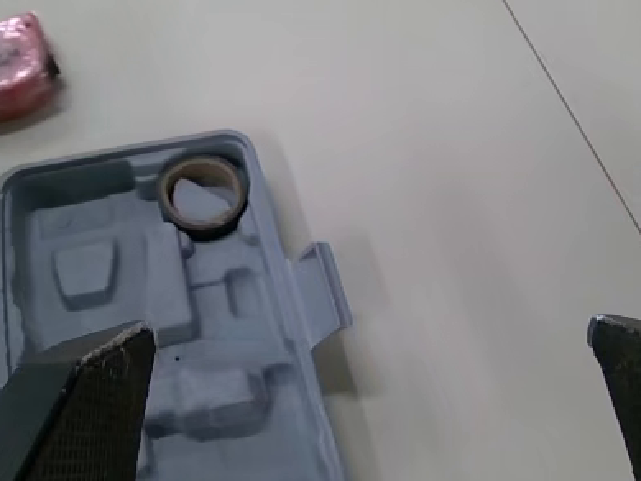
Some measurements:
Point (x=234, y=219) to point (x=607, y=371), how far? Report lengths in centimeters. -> 22.2 centimeters
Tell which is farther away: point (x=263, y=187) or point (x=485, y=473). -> point (x=263, y=187)
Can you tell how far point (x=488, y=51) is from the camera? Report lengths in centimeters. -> 39.6 centimeters
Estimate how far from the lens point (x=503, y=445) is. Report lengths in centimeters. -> 26.4 centimeters
